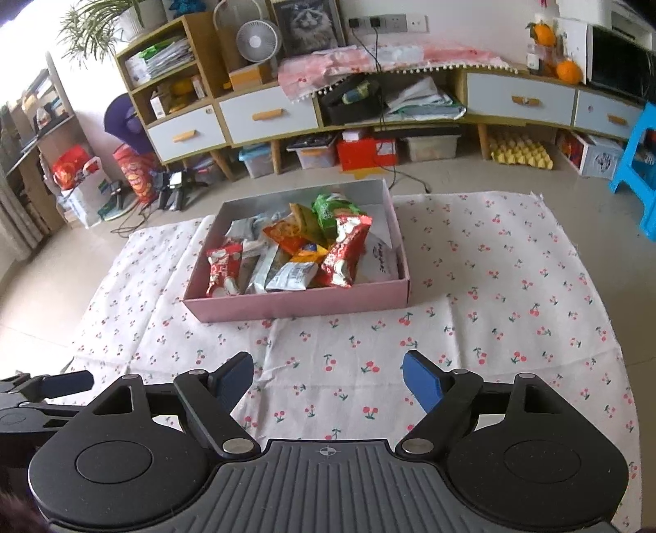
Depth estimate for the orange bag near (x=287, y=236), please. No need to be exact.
Approx. 37cm.
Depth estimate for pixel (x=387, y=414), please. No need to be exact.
Approx. 25cm.
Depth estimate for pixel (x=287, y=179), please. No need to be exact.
Approx. 120cm.
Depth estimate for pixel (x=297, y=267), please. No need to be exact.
Approx. 32cm.
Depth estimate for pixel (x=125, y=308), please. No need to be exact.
Approx. 41cm.
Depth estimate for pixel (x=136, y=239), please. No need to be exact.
Approx. 53cm.
